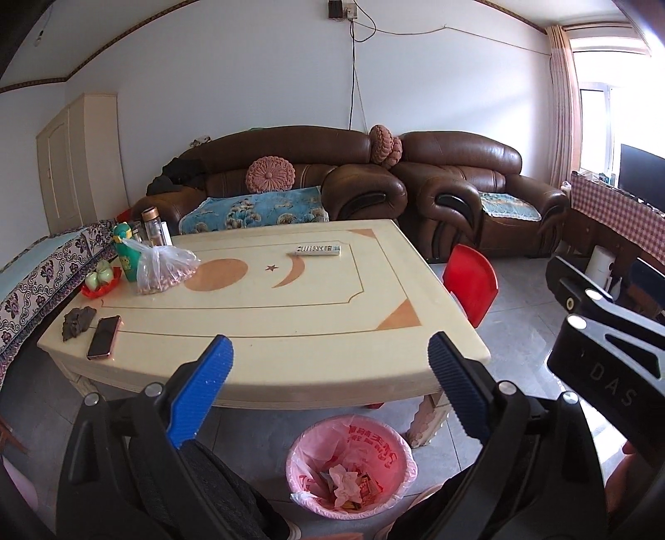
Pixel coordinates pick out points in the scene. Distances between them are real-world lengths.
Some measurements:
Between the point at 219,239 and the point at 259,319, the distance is 22.3 in.
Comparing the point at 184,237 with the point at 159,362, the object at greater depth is the point at 184,237.
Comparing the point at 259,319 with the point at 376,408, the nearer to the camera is the point at 259,319.
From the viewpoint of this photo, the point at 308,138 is 71.4 in away.
